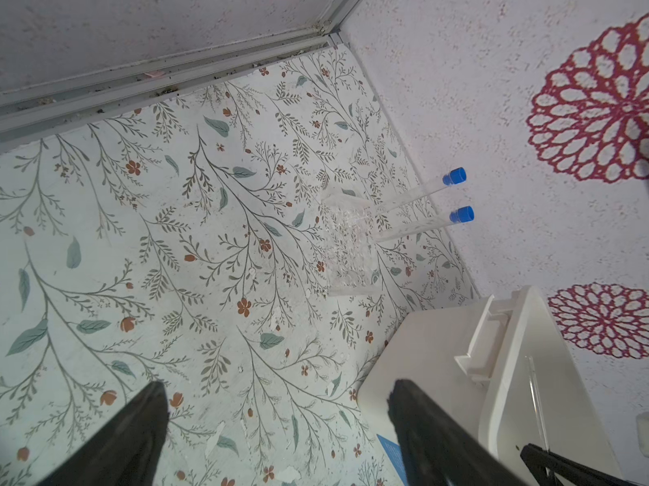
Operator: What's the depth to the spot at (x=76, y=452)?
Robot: That's 5.3 centimeters.
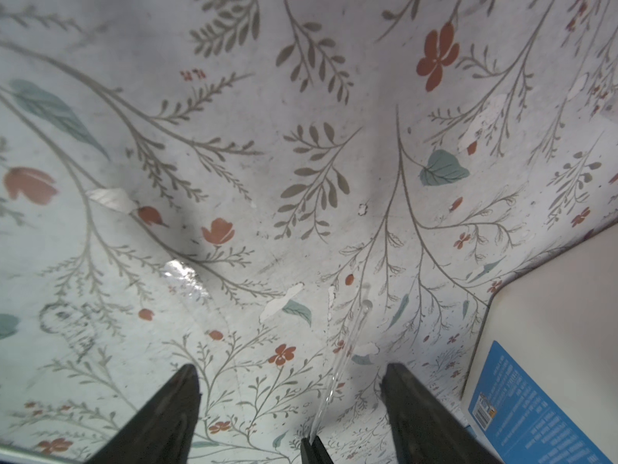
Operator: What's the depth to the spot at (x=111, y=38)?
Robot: That's 6.3 centimeters.
